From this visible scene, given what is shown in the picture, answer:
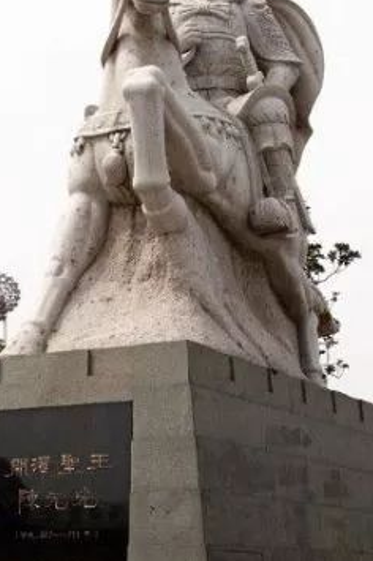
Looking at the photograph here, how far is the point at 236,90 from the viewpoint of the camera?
10304 millimetres

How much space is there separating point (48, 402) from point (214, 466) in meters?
1.27

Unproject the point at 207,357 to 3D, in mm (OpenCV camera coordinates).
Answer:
(143, 520, 7725)

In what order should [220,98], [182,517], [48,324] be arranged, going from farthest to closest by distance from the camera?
1. [220,98]
2. [48,324]
3. [182,517]

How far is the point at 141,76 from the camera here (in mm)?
8063

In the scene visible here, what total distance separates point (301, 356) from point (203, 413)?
9.31 feet

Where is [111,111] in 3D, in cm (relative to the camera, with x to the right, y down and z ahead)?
(-57, -129, 881)

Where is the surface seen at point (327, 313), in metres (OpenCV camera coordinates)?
(1.36, 0.32, 11.10)

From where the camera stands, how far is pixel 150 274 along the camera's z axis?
28.1 ft

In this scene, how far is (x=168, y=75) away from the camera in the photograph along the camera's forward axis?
9031 mm

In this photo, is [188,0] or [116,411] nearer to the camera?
[116,411]

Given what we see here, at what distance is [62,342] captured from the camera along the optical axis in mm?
8374

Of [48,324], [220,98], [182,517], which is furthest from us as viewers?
[220,98]

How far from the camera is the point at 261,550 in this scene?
301 inches

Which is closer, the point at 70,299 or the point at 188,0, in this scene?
the point at 70,299

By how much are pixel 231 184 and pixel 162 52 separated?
1166mm

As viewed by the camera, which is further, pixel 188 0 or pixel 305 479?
pixel 188 0

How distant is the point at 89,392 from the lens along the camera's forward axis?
7.73 m

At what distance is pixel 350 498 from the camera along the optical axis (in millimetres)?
9337

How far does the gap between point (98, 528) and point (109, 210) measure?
8.61 feet

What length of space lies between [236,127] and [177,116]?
134cm

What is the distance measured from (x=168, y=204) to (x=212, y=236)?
40.4 inches

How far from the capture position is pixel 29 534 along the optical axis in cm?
749
